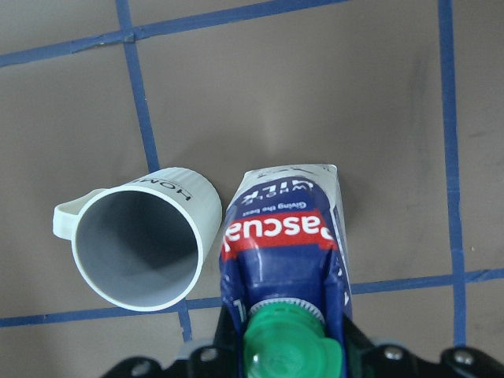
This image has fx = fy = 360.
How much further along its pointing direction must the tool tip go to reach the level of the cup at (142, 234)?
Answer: Looks like 15.1 cm.
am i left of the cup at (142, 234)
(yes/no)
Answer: No.
